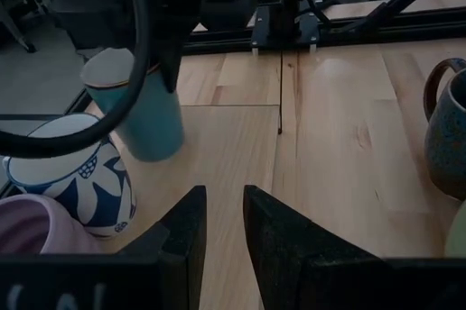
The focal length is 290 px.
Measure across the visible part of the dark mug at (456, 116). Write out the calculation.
Physical size ≈ 13.9 cm
Edge pixels: (456, 59), (456, 197)
Size in pixels = 197 - 59 = 138 px
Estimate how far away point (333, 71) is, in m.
0.488
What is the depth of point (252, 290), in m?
0.236
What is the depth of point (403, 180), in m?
0.325
